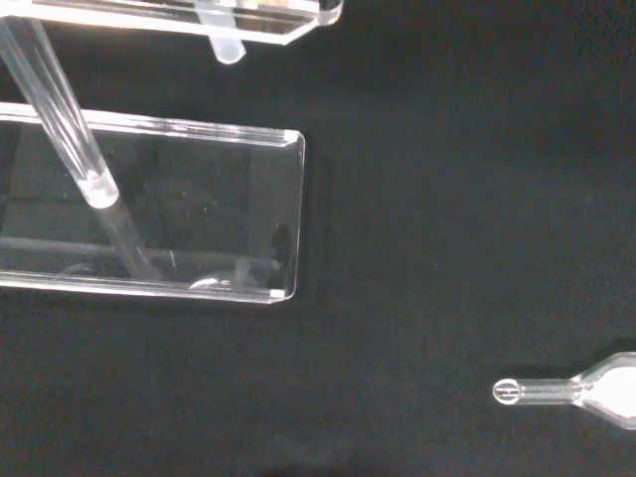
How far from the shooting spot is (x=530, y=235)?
329mm

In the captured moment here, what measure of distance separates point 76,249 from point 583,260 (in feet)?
0.855

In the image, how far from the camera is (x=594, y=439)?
29.0 cm

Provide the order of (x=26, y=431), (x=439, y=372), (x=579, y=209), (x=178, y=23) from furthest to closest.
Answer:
(x=579, y=209)
(x=439, y=372)
(x=26, y=431)
(x=178, y=23)

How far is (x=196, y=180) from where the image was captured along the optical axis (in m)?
0.318

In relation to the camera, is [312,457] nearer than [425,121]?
Yes

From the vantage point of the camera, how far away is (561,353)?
305mm

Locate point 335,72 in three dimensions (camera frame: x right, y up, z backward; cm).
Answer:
(0.9, 9.9, -35.6)

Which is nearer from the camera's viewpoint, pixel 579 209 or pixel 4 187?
pixel 4 187

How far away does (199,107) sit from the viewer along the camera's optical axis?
337mm

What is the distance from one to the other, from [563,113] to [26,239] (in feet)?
0.993

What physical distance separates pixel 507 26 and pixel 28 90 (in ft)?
0.941

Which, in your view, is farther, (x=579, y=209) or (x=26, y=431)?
(x=579, y=209)

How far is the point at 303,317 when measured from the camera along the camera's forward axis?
29.7 cm

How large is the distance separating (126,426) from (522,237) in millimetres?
219

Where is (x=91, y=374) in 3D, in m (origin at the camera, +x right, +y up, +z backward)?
(-0.103, -0.061, -0.277)

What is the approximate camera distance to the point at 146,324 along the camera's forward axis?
288 millimetres

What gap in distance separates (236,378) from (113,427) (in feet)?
0.185

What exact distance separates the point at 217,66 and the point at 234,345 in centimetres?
16.2

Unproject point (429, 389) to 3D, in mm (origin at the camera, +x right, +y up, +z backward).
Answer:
(52, -71, -291)

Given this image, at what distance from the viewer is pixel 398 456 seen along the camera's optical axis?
10.93 inches

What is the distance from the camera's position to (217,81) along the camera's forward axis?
0.344 m

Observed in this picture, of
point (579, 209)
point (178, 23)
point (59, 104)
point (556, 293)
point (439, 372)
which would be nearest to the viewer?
point (178, 23)
